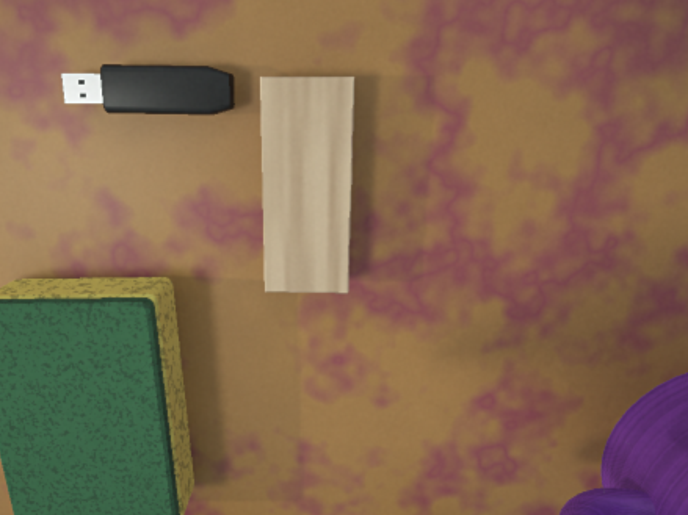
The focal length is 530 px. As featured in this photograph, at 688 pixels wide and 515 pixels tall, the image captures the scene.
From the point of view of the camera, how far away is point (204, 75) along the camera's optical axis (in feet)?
0.475

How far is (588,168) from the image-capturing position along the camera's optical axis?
0.550 ft

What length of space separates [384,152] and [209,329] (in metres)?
0.083

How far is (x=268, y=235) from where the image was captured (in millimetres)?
155

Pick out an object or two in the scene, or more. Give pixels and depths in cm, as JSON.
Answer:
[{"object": "plug", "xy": [152, 90], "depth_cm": 14.5}, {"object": "block", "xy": [306, 182], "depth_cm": 15.1}, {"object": "sponge", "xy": [86, 404], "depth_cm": 15.5}]

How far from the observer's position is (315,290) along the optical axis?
0.524 ft

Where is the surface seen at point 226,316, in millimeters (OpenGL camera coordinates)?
(-41, -20, -177)

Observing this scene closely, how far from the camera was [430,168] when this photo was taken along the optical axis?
6.53 inches

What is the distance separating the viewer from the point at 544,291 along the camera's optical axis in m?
0.178

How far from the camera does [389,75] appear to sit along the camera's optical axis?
0.158 meters

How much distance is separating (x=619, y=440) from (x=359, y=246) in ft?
0.375

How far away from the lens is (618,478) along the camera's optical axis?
186mm

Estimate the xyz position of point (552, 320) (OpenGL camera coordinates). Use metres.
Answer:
(0.069, -0.021, -0.181)
